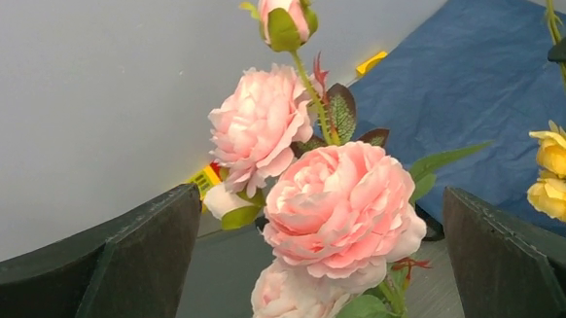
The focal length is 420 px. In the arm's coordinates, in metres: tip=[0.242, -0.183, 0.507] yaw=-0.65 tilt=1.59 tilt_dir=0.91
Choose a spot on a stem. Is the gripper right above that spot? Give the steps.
Stem: at (331, 140)
Where the gripper would land: (344, 242)
Offset right in the picture ≈ -0.006 m
Offset up in the picture ≈ 0.059 m
Picture right, in the arm's axes = (cos(yaw), sin(yaw)) = (cos(-0.65), sin(-0.65)) = (0.796, -0.605)
Picture up, in the arm's axes = (-sin(yaw), cos(yaw)) = (0.605, 0.796)
Move = offset right * picture right + offset up * picture up = -0.006 * (0.796, -0.605) + 0.059 * (0.605, 0.796) = (0.031, 0.051) m
Target = tip + move = (0.242, -0.183) + (0.031, 0.051) = (0.273, -0.132) m
Length of the move = sqrt(0.031^2 + 0.051^2) = 0.060 m
Lined up (within 0.02 m)? 0.060 >= 0.02, so no
